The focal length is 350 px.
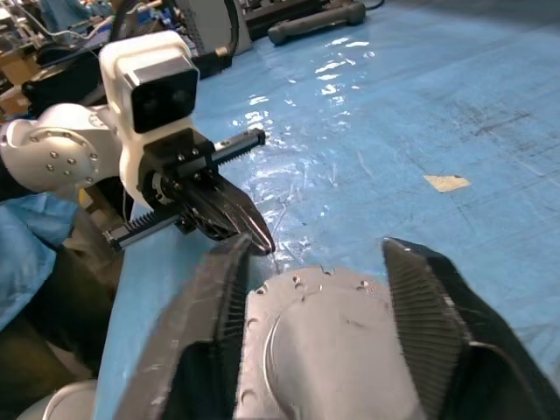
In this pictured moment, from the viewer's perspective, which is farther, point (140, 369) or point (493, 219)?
point (493, 219)

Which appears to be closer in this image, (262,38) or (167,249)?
(167,249)

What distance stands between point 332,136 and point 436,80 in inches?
5.68

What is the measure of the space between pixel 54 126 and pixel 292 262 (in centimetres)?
19.7

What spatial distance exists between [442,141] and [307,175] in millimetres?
120

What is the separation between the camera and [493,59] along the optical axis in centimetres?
38.6

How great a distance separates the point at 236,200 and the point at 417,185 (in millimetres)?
149

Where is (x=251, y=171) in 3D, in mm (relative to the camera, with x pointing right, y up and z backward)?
(-23, 41, -351)

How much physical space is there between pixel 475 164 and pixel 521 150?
0.04 metres

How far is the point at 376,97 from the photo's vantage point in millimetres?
396

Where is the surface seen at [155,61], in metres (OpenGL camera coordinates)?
(-0.062, 0.078, -0.178)

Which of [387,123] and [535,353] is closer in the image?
[535,353]

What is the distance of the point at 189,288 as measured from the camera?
0.07m

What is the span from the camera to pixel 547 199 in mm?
214

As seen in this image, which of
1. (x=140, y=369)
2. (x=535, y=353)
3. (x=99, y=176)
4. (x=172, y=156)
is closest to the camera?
(x=140, y=369)

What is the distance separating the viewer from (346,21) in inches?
26.57

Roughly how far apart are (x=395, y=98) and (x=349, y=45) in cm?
23.7

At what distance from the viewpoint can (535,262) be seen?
185 mm

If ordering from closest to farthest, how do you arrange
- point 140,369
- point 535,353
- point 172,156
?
point 140,369, point 535,353, point 172,156

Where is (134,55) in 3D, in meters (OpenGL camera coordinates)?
(-0.072, 0.081, -0.176)

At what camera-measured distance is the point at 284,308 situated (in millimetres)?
131

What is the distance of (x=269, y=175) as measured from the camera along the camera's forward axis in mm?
334

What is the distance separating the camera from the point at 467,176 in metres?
0.25
